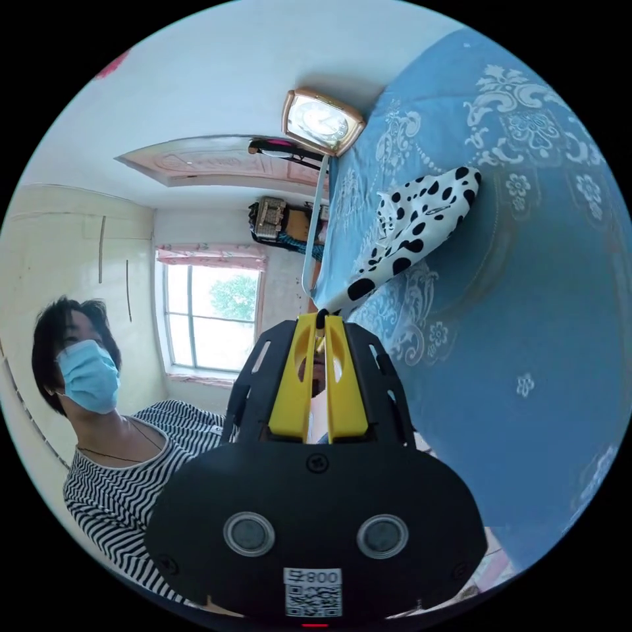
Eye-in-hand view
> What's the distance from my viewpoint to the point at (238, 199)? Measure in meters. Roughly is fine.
2.36 meters.
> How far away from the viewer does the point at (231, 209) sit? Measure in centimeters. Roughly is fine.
286 centimeters.
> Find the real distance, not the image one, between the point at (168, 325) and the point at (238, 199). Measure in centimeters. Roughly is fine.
343 centimeters.
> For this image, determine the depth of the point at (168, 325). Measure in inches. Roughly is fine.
145 inches.
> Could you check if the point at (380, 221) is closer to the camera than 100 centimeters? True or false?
True.
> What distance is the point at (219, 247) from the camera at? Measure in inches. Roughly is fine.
120 inches.
